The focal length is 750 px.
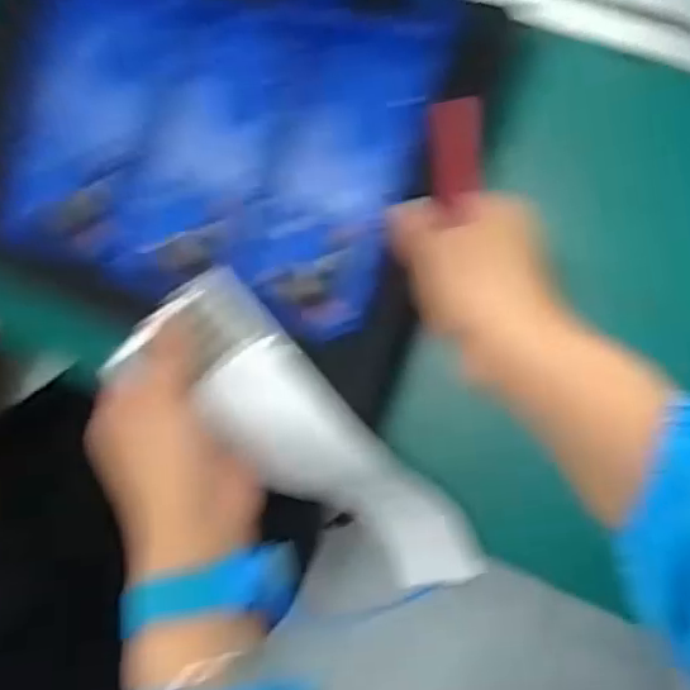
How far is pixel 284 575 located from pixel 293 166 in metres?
0.225

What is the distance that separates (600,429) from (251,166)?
270mm

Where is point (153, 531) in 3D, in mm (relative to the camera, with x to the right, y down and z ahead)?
(-86, 86, 357)

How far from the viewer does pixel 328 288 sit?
0.410 metres

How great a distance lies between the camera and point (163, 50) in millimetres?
468

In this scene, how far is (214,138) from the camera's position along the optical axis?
46.0 cm

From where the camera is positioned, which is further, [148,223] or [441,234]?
[148,223]

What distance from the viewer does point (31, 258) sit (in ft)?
1.643

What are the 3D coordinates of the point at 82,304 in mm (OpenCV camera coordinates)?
(-167, -26, 511)

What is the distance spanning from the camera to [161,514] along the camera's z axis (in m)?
0.362

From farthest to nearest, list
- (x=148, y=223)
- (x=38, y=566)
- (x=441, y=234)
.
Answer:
(x=38, y=566), (x=148, y=223), (x=441, y=234)

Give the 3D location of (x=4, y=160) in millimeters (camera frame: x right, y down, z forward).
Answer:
(-212, -116, 504)

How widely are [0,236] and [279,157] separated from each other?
0.638 feet

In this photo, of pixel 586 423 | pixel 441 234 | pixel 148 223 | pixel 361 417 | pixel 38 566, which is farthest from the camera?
pixel 38 566

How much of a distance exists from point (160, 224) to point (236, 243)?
0.052 meters

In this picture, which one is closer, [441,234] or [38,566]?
[441,234]

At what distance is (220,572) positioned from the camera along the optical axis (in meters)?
0.349

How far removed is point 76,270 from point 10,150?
87mm

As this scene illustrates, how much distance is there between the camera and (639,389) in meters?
0.282

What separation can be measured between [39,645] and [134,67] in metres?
0.447

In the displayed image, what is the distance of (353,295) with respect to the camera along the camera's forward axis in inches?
15.90

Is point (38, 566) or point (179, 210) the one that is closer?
point (179, 210)

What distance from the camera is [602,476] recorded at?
28.5 cm
